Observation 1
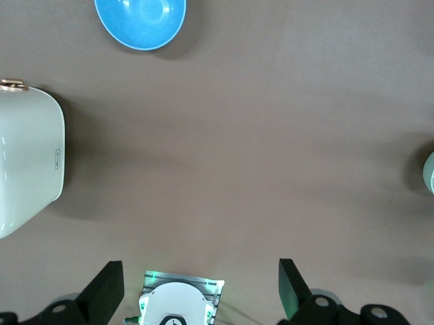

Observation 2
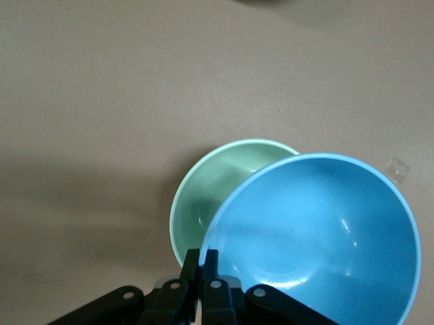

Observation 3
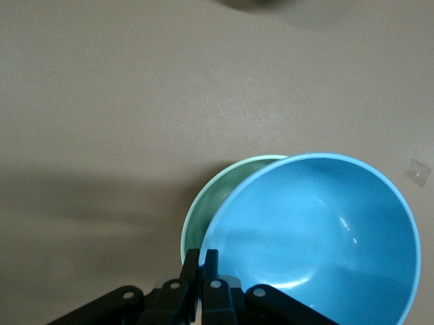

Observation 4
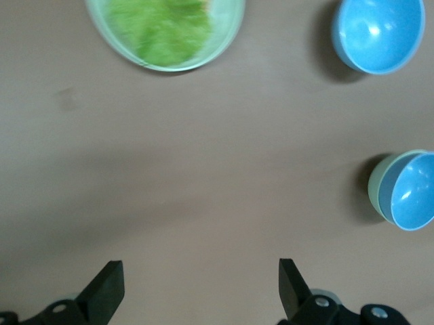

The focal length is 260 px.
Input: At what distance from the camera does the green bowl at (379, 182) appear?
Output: approx. 430 mm
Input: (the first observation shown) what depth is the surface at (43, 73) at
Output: approx. 469 mm
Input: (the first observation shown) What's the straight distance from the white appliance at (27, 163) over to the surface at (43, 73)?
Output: approx. 180 mm
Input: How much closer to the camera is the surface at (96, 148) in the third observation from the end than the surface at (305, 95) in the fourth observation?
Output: 197 mm
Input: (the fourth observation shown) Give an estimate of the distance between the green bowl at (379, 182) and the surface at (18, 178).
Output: approx. 559 mm
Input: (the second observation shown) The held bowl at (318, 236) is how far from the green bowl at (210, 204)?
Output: approx. 110 mm
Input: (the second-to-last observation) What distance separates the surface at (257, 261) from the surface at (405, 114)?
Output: approx. 228 mm
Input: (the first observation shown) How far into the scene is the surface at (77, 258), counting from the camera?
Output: approx. 623 mm
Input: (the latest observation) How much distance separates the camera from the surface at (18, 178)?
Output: approx. 380 mm
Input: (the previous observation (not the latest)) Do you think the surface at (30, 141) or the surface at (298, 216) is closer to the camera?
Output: the surface at (298, 216)
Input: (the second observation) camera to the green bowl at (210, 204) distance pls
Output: approx. 251 mm
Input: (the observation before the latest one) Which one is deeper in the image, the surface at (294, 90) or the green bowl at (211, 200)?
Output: the surface at (294, 90)
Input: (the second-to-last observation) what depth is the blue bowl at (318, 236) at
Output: approx. 171 mm
